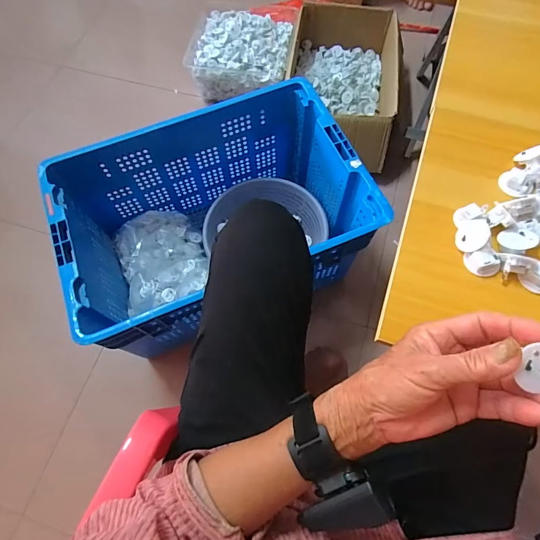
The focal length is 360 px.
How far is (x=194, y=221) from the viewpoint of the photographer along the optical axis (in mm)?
961

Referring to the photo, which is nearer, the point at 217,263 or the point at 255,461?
the point at 255,461

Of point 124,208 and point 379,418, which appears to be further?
point 124,208

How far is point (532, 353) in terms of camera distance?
23.5 cm

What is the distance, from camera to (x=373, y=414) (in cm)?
27.1

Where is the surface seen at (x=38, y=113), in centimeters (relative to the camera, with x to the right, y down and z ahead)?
(-77.0, -52.2, 120.0)

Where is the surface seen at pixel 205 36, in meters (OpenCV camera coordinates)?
(-0.195, -0.710, 1.099)

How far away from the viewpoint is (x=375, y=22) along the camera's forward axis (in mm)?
1140

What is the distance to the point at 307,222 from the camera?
92.2 centimetres

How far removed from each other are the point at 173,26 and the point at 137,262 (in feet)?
6.431

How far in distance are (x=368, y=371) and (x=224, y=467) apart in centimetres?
14.8

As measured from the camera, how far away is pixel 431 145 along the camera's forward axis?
0.409m

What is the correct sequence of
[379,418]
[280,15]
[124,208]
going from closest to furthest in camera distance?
1. [379,418]
2. [124,208]
3. [280,15]

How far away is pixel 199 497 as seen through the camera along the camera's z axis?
29.0 centimetres

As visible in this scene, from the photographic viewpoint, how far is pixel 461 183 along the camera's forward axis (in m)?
0.392

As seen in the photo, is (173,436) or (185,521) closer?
(185,521)

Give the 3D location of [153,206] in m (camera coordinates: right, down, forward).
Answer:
(-0.299, -0.163, 0.927)

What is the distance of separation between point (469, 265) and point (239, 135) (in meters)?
0.636

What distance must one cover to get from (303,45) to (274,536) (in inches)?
51.66

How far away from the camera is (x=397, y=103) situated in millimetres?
939

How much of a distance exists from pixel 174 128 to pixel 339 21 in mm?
749

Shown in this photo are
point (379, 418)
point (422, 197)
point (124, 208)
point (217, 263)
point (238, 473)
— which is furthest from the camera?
point (124, 208)

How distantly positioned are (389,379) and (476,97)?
0.394 m
